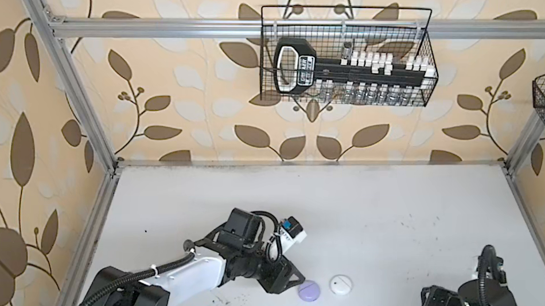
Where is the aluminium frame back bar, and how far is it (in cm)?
(57, 27), 93.2 cm
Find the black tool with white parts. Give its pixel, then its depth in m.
(298, 66), 0.847 m
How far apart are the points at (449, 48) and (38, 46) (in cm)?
93.2
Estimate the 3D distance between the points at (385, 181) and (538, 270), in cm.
44.3
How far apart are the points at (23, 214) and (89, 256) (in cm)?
22.5
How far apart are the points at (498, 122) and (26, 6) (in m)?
1.168
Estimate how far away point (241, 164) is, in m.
1.231
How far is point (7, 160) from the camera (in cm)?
83.4
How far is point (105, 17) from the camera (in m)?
0.937
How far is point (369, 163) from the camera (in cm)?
123.8
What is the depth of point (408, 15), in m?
0.919
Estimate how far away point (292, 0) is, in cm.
90.3
